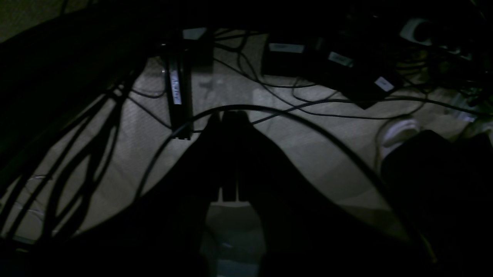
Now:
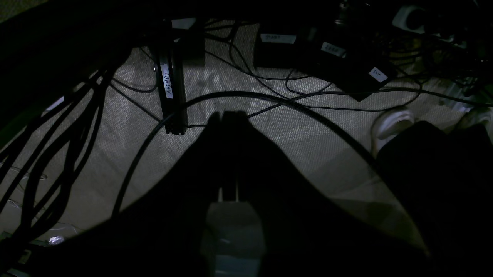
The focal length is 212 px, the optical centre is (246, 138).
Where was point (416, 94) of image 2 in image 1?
[421, 103]
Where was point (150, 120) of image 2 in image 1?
[157, 124]
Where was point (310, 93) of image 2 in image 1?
[316, 101]
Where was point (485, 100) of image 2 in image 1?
[489, 110]
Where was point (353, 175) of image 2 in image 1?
[357, 182]
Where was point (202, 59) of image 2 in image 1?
[210, 66]
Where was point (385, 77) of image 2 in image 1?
[391, 86]
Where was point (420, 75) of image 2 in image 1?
[426, 84]
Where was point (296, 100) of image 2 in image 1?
[302, 108]
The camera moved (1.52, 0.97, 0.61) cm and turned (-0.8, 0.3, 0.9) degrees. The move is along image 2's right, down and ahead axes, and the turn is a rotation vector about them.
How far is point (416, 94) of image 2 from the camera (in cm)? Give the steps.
Match in image 1: (421, 103)
Lens distortion: small
With the camera's turn undone = (421, 103) rotated by (0.8, -0.3, -0.9) degrees = (419, 97)
Parallax in x = 419 - 416 = 3 px, too small to triangulate
Depth: about 64.0 cm
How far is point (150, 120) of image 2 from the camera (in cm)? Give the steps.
Match in image 1: (157, 124)
Lens distortion: small
With the camera's turn undone = (157, 124) rotated by (0.8, -0.3, -0.9) degrees = (155, 122)
Parallax in x = 155 - 150 = 5 px, too small to triangulate
Depth: about 70.7 cm
